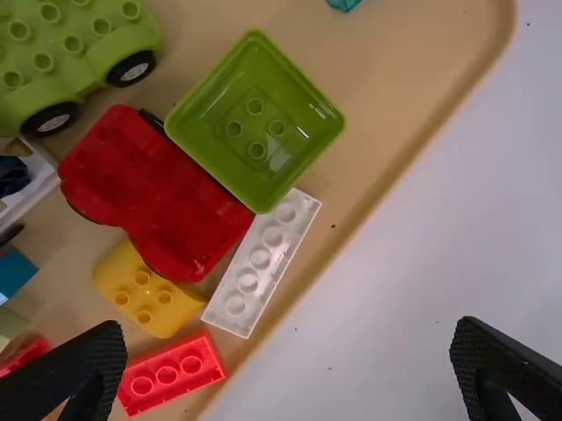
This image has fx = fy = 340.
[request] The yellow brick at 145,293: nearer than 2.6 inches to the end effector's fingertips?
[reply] no
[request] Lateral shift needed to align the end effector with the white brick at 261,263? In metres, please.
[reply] left by 0.017 metres
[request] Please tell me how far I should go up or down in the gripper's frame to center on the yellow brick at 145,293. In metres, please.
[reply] down by 0.051 metres
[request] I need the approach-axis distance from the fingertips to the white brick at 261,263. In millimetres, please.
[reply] ~102 millimetres
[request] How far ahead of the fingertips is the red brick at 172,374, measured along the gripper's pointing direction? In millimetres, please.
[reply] ~77 millimetres
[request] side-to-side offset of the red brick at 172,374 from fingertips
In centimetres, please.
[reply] left by 7.3 centimetres
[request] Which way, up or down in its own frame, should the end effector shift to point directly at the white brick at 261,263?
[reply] down
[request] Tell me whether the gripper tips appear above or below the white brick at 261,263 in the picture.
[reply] below
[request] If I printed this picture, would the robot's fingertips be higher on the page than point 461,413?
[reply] yes
